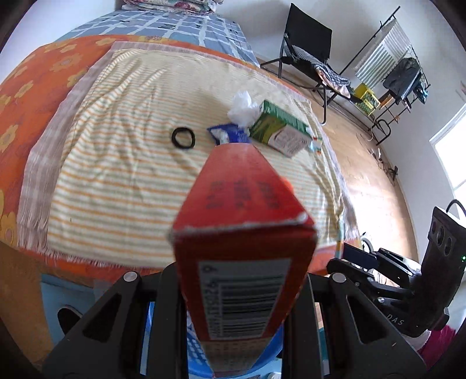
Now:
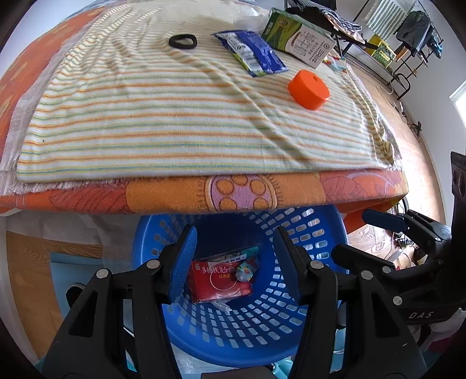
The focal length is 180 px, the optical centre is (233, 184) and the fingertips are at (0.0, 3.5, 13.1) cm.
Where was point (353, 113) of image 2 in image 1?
[315, 201]
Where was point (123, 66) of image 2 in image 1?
[134, 163]
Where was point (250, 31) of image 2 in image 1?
[240, 130]
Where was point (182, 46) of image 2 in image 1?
[183, 146]
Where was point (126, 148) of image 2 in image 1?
[147, 247]
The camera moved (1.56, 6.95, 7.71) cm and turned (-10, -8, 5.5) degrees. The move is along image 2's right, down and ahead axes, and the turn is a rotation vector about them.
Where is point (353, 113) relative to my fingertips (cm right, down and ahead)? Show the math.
Match in image 1: (315, 201)
Lens distortion: too large to triangulate
Depth by eye ≈ 21.2 cm
Right of the camera ≈ 18.1 cm
Down from the camera ≈ -10.7 cm
From the fingertips = (right, down, depth) - fingertips = (18.1, -10.7, 21.2) - (0.0, 3.5, 13.1) = (18.1, -14.2, 8.1) cm
Would closing now pinch that exact spot? no
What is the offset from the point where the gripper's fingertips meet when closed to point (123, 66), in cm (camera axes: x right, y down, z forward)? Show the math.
Match in image 1: (134, 163)
Lens distortion: too large to triangulate
Depth by eye ≈ 13.0 cm
Right of the camera ≈ -11.4 cm
Down from the camera ≈ -12.2 cm
From the fingertips = (right, down, depth) - fingertips = (-11.4, -12.2, 13.0) - (0.0, 3.5, 13.1) = (-11.4, -15.7, -0.1) cm
Would closing now pinch that exact spot? no
